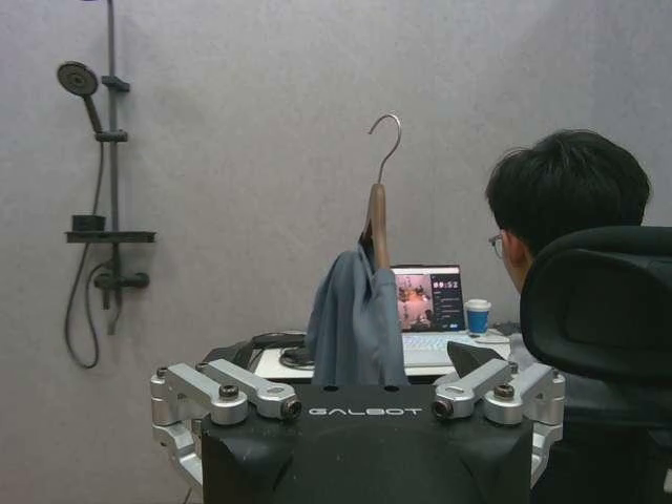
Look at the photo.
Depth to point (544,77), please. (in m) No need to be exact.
~1.41 metres
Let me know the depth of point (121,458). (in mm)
~1314 millimetres
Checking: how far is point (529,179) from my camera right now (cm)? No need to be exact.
~45 centimetres
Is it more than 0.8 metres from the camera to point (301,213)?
Yes
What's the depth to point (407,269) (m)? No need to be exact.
~1.21 metres
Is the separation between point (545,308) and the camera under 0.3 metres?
No
